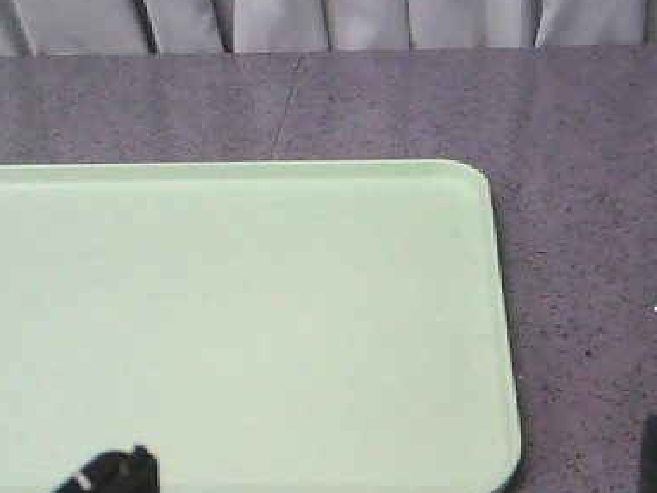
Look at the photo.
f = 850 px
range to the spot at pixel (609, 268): 46.0 cm
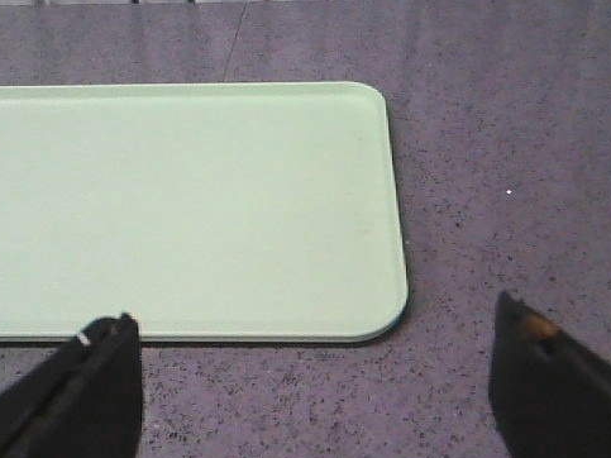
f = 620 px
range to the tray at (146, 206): 43.2 cm
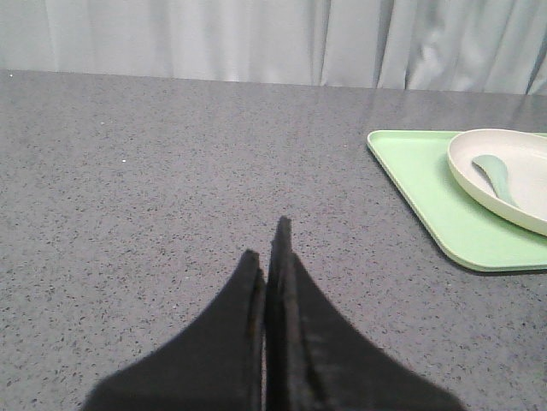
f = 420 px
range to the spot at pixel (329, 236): 39.6 cm
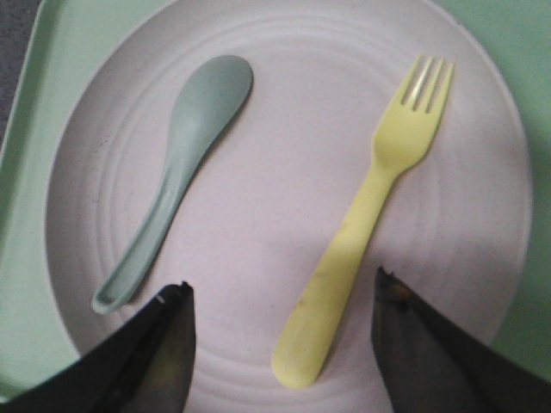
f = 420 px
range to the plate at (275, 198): 21.5 cm
